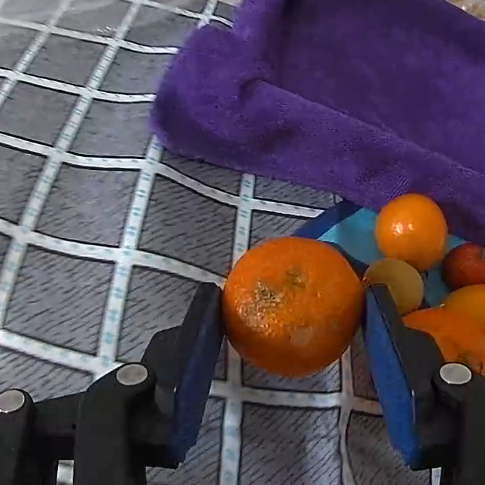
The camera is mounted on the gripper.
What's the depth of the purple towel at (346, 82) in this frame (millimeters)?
Looks like 239 millimeters.
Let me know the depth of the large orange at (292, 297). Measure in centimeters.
Somewhere near 10.3 centimeters.
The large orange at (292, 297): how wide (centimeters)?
Just about 3.7 centimeters.
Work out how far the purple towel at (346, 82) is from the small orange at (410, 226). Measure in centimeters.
I get 10.9 centimeters.
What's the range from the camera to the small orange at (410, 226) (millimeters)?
Looks like 165 millimeters.
